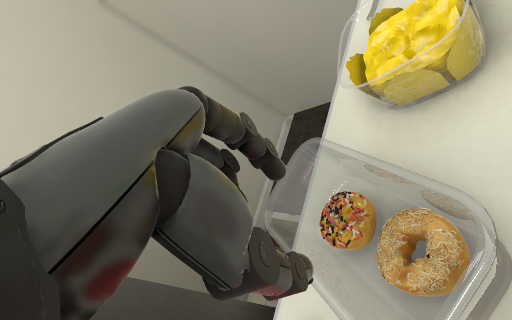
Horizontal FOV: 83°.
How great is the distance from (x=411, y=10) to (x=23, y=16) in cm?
135.2

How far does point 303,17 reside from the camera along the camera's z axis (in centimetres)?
95.8

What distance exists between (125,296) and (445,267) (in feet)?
2.439

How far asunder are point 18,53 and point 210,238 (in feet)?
4.439

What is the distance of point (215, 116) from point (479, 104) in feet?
0.620

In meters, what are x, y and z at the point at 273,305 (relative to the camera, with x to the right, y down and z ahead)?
(0.079, 0.655, 1.297)

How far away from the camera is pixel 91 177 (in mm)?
64

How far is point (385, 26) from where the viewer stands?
0.890ft

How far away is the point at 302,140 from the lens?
4.549ft

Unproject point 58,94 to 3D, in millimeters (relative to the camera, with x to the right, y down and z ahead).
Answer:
(-760, -252, 1110)

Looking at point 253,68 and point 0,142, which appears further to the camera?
point 253,68

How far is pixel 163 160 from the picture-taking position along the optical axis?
85 millimetres

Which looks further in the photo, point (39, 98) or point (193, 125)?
point (39, 98)

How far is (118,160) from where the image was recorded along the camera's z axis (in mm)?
71

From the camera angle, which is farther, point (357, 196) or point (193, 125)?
point (357, 196)

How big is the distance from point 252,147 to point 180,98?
0.071m

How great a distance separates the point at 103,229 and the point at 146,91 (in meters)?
1.345

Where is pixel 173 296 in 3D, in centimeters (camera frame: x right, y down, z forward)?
(-24.2, 40.0, 84.4)

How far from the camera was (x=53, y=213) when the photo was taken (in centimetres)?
5.6

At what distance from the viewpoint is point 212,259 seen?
0.305 ft

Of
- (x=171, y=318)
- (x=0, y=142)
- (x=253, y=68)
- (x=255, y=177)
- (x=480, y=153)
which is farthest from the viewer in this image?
(x=255, y=177)

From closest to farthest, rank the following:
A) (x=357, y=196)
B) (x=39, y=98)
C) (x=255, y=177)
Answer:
(x=357, y=196)
(x=39, y=98)
(x=255, y=177)

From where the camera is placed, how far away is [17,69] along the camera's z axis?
1049mm
